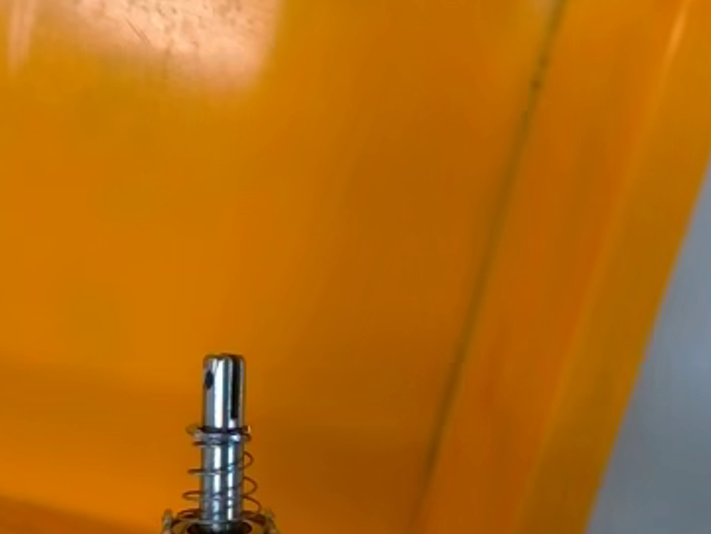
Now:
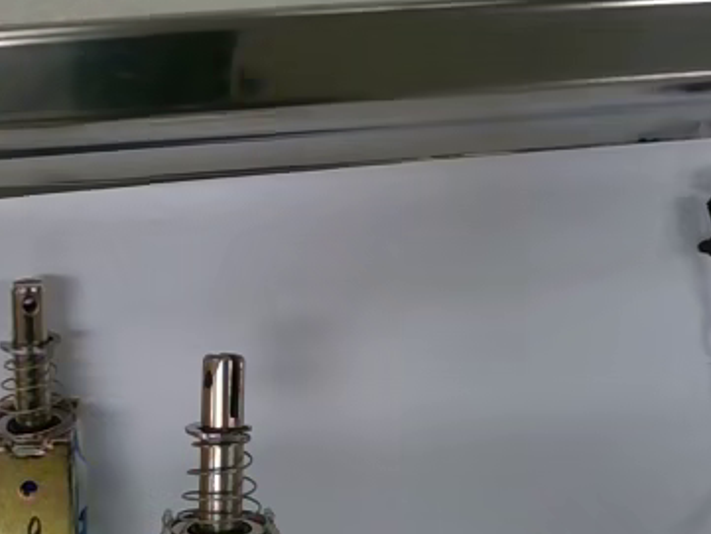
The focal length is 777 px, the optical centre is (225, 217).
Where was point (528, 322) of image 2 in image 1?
out of view
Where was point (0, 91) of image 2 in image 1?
out of view
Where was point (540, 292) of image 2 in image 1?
out of view
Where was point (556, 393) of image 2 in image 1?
out of view
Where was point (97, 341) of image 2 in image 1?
out of view
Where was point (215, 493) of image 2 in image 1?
moved
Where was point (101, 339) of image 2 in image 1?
out of view
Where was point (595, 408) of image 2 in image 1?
out of view
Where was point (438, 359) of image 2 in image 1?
out of view
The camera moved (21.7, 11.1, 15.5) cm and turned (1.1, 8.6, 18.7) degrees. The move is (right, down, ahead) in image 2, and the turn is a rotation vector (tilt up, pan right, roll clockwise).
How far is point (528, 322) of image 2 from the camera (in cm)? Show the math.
Same point in image 1: out of view, so can't triangulate
Estimated depth: about 13.8 cm
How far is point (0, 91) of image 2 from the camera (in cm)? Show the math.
Same point in image 1: out of view, so can't triangulate
Estimated depth: about 9.2 cm
